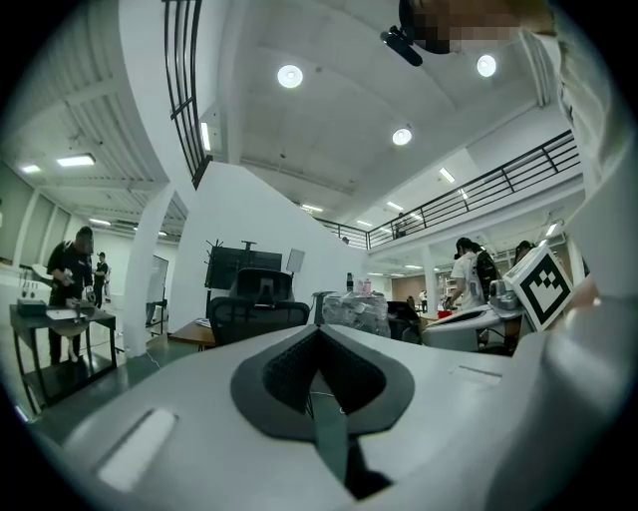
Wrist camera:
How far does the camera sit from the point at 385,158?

4.88m

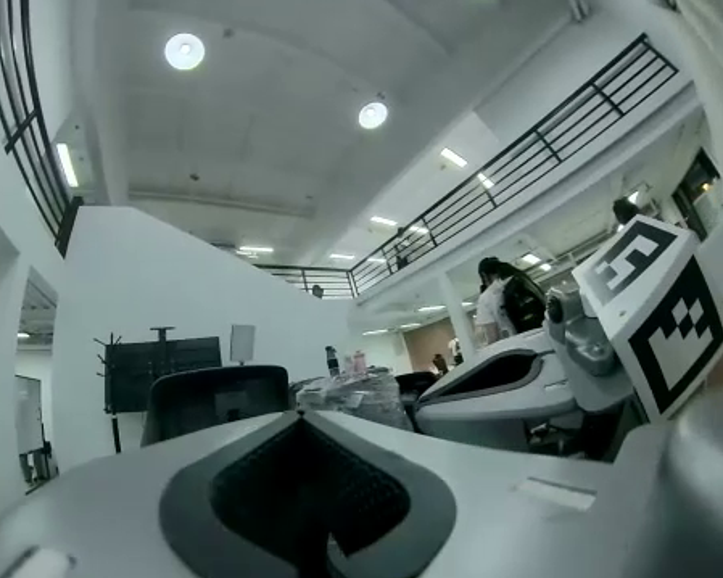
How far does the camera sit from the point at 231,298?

2.69m

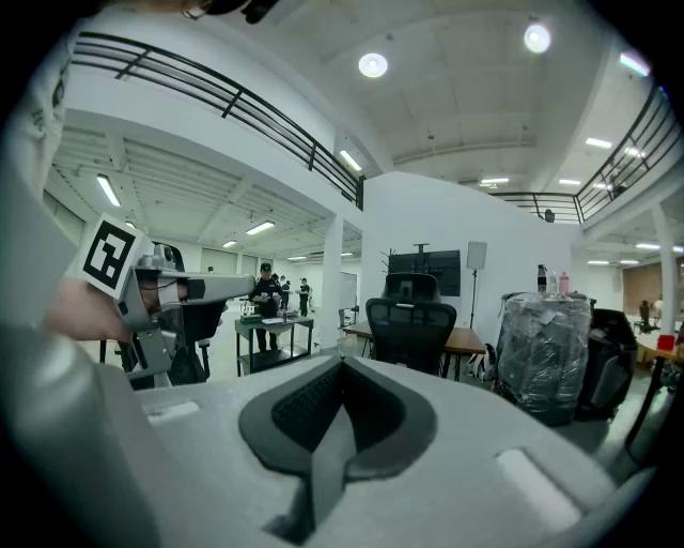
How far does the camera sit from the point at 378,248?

3.07m

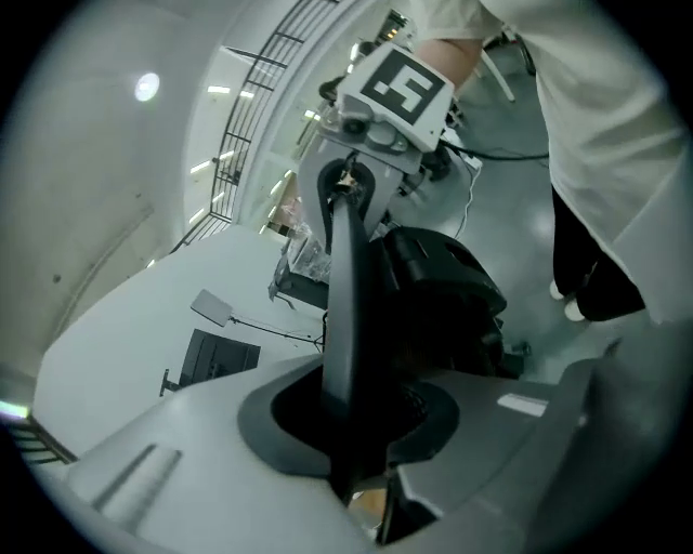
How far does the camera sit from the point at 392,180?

0.16m

